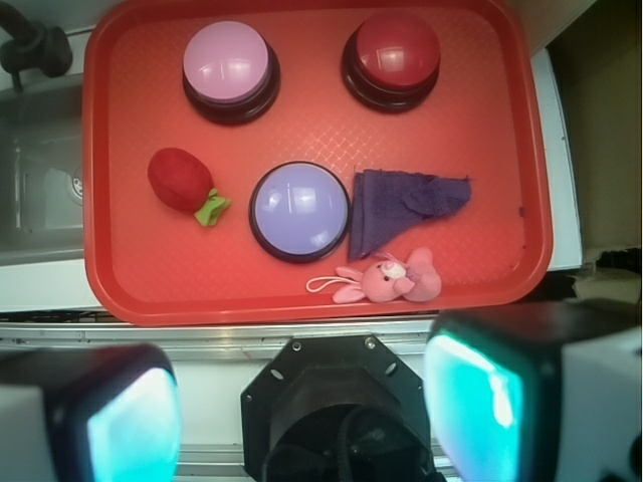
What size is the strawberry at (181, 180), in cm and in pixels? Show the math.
Real size ≈ 6.9 cm
Edge pixels: (151, 158), (221, 211)
Size in the image = √((221 − 151)² + (211 − 158)²) = 88 px
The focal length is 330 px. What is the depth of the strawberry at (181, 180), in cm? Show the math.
Depth = focal length × real size ÷ size in the image = 330 × 6.9 ÷ 88 = 25.9 cm
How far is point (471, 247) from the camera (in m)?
0.295
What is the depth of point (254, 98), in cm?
28.1
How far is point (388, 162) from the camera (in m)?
0.296
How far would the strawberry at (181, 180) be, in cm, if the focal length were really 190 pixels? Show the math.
Depth = focal length × real size ÷ size in the image = 190 × 6.9 ÷ 88 = 14.9 cm
